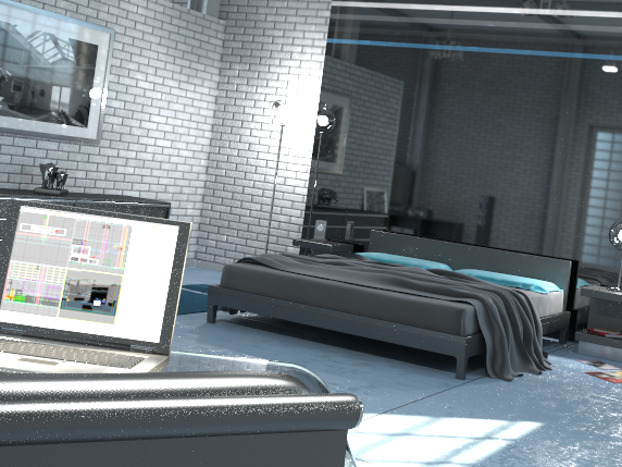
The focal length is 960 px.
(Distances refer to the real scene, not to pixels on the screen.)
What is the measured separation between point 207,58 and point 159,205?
6.21ft

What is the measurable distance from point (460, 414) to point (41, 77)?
465 centimetres

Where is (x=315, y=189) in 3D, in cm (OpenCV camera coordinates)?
(5, -41, 903)

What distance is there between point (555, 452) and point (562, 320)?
323 centimetres

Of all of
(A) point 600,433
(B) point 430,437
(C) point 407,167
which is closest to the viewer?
(B) point 430,437

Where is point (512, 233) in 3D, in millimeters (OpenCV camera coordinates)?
(1698, 3, 8034)

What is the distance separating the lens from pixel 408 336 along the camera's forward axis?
5937 millimetres

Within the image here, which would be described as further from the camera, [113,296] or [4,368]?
[113,296]

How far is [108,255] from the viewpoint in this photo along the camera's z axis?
2.02m

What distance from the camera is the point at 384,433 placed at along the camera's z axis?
441 cm

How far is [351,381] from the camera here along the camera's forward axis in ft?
17.8

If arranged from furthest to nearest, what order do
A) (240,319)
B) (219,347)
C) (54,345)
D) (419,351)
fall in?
(240,319) → (419,351) → (219,347) → (54,345)

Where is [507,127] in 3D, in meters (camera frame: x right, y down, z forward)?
(1.67, -0.89, 8.06)

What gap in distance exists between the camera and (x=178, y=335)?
616cm

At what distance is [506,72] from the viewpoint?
26.5ft

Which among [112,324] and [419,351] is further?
[419,351]

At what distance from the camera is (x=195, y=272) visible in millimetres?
9429

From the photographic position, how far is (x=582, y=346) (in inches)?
286

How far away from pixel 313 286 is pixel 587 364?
82.7 inches

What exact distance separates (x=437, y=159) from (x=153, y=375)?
306 inches

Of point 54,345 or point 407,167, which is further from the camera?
point 407,167

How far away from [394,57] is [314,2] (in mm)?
1138

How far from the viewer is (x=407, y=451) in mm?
4172
